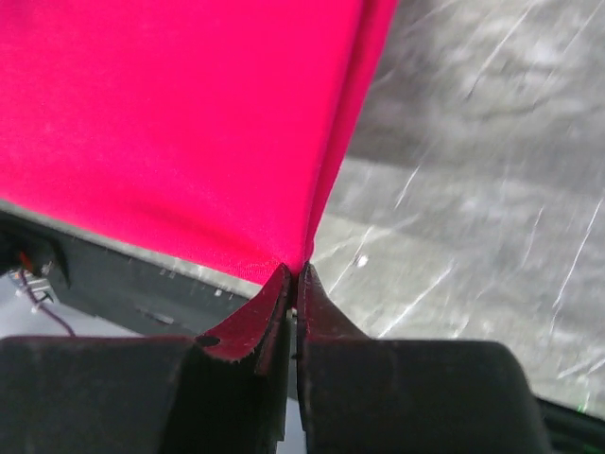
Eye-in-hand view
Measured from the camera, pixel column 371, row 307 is 27.0 centimetres away.
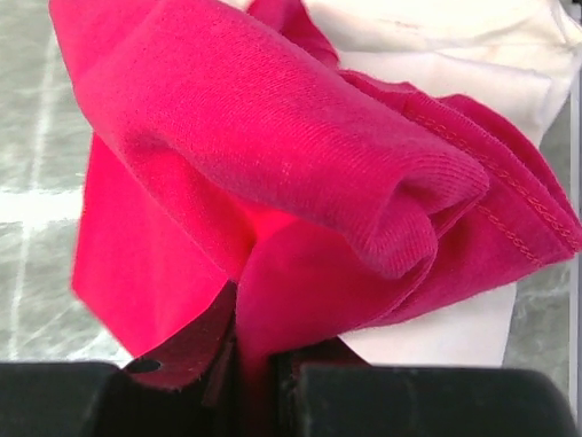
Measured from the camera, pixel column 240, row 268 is 10.7 centimetres away.
